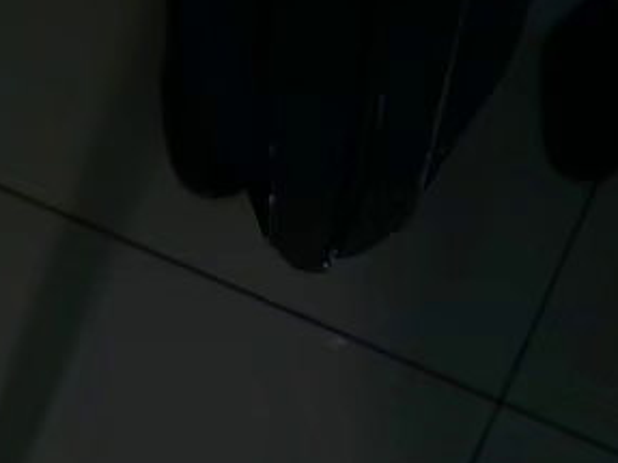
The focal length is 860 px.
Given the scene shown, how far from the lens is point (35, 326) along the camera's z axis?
0.607 m

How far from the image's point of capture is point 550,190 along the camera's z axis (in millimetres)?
657

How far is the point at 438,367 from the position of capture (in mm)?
651

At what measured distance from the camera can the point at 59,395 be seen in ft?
1.999

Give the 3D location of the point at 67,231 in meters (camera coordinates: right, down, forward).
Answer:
(-0.174, 0.000, 0.610)

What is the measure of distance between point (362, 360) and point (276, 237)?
0.555m

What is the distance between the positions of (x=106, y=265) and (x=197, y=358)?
94mm

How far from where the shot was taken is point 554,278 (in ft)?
2.169

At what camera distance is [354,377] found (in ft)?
2.103

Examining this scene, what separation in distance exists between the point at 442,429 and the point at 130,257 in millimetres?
270

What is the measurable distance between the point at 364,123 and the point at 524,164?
1.953 feet

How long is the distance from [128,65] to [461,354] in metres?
0.324

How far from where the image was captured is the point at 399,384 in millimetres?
646

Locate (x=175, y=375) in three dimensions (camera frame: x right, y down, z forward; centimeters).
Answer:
(-10.0, 10.6, 62.1)

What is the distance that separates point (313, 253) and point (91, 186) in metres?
0.541

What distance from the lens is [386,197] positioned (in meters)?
0.093

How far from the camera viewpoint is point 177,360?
0.621 metres

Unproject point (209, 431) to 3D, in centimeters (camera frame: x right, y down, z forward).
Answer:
(-7.5, 15.0, 62.6)
